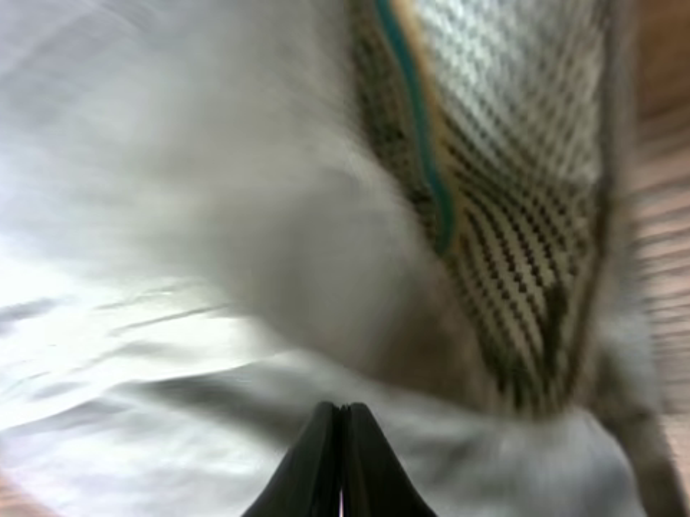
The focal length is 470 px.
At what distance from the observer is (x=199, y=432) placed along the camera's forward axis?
0.138 metres

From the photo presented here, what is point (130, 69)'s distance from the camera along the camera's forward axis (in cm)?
8.6

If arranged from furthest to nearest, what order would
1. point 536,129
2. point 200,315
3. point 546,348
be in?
point 200,315, point 546,348, point 536,129

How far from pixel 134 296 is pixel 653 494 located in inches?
5.31

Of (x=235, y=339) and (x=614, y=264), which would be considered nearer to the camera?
(x=614, y=264)

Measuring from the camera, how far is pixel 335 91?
0.078 meters

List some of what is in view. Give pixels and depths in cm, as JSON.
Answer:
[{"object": "grey fabric", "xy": [99, 216], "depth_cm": 10.8}]

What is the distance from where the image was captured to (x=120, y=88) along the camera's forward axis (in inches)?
3.50

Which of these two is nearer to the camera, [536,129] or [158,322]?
[536,129]

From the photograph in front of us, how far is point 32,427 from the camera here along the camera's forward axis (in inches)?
6.55

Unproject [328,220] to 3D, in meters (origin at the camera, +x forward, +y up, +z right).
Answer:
(0.091, 0.007, -0.003)

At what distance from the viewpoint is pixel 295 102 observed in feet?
0.264

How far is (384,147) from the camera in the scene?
0.264 feet

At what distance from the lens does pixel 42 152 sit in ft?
0.338

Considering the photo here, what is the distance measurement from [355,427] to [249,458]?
0.236ft

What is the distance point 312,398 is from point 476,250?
5.7 cm

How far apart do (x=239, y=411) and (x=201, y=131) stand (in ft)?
0.252

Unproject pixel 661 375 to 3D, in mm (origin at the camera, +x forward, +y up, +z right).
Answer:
(92, -23, 62)
